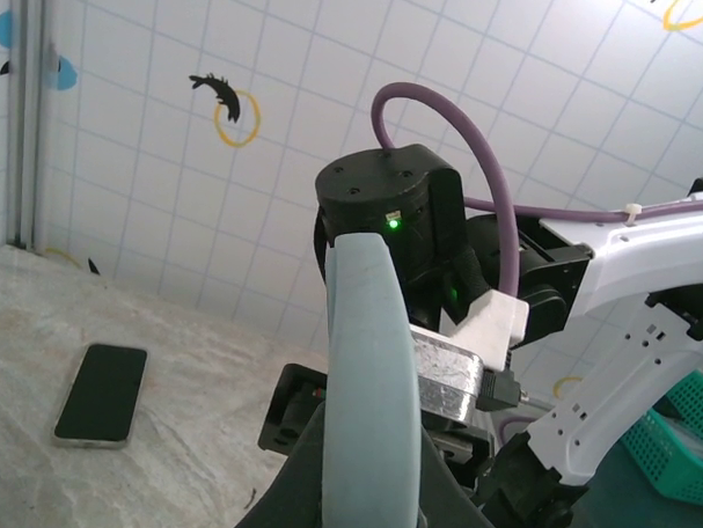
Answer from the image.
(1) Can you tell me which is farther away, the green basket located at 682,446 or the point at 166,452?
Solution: The green basket located at 682,446
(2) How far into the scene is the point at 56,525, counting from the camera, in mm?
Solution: Around 393 millimetres
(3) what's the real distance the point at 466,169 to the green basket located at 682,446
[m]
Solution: Around 0.540 metres
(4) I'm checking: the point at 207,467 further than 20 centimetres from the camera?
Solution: Yes
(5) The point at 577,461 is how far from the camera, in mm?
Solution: Around 438 millimetres
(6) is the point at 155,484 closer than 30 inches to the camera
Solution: Yes
